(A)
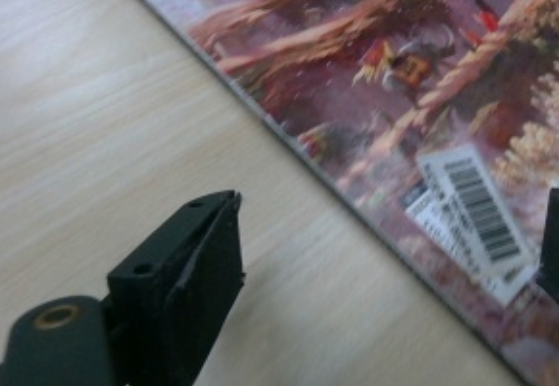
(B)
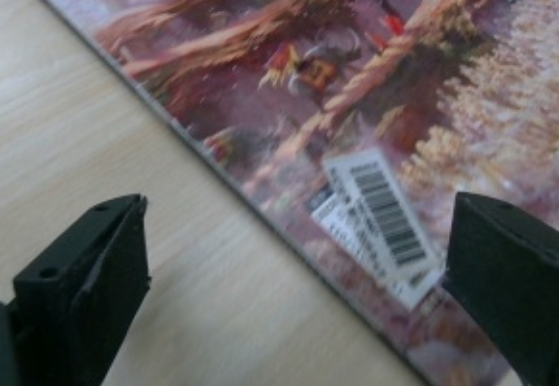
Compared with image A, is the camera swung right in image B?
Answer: yes
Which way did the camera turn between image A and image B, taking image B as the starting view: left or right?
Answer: left
